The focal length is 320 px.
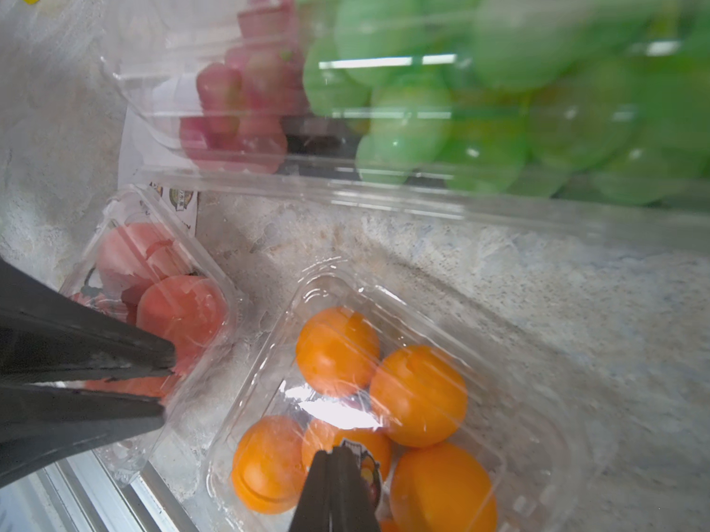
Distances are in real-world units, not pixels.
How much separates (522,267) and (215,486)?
0.565 ft

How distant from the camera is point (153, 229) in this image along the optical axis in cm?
15.8

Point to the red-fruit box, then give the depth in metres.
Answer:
(165, 285), 0.140 metres

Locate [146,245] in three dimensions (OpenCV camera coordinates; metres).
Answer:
(-0.104, -0.009, 0.150)

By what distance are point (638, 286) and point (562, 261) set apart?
2.2 centimetres

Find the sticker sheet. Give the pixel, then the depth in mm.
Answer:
[180,197], 191 mm

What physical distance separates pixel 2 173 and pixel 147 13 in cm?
19.6

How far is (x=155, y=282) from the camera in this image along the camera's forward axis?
0.467 ft

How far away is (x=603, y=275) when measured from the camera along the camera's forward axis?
117 millimetres

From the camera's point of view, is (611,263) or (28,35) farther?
(28,35)

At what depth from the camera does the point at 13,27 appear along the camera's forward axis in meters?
0.299

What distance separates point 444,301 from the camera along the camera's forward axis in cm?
13.2

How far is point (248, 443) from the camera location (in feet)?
0.403

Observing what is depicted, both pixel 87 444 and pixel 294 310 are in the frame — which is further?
pixel 294 310

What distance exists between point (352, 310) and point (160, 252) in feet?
0.323

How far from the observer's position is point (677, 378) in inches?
4.20

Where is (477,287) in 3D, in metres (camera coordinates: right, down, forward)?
(0.048, 0.009, 0.129)

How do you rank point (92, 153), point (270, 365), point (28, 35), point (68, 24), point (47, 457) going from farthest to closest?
point (28, 35)
point (68, 24)
point (92, 153)
point (270, 365)
point (47, 457)

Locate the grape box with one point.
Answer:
(381, 197)

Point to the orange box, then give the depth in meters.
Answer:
(322, 270), 0.152 meters

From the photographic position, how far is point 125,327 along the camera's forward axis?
0.111 metres
